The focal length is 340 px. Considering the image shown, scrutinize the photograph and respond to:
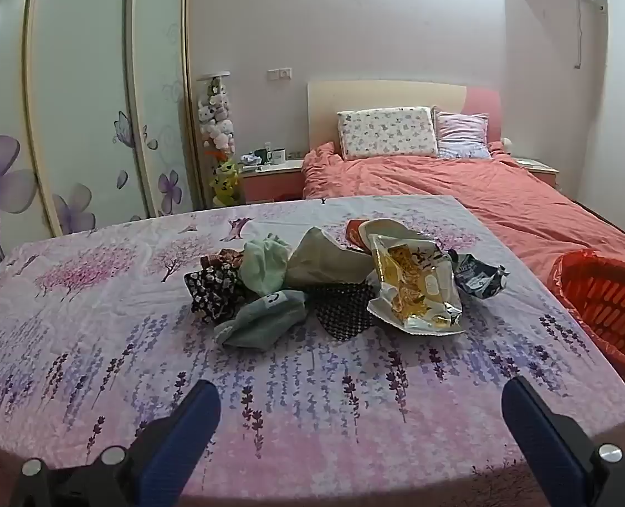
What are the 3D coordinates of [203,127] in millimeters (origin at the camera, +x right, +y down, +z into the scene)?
(-791, -899, 2216)

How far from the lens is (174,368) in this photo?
0.29 meters

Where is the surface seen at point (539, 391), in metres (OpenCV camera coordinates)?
(0.190, 0.114, 0.223)

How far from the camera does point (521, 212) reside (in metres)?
1.30

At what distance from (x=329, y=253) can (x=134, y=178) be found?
1651 millimetres

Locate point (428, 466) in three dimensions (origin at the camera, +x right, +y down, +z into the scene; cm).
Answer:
(7.4, 14.3, 18.7)

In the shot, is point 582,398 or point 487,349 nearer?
point 582,398

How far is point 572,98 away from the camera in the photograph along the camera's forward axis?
2187 mm

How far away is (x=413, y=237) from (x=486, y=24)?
271.4cm

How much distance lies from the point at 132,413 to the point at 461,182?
5.965 ft

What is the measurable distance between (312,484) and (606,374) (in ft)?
0.94

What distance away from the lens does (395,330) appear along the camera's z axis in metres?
0.32

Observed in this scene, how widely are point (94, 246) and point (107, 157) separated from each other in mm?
1006

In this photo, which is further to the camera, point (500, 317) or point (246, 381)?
point (500, 317)

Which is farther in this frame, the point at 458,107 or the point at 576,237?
the point at 458,107

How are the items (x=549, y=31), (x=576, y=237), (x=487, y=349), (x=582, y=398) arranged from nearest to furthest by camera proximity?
(x=582, y=398) < (x=487, y=349) < (x=576, y=237) < (x=549, y=31)

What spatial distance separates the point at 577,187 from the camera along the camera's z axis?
2.58 metres

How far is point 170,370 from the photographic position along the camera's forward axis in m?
0.29

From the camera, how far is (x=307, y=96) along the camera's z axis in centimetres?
231.8

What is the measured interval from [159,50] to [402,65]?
1.69m

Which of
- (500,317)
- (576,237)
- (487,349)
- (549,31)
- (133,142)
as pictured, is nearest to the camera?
(487,349)

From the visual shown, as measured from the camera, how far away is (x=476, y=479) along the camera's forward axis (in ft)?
0.57

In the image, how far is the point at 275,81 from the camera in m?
2.26
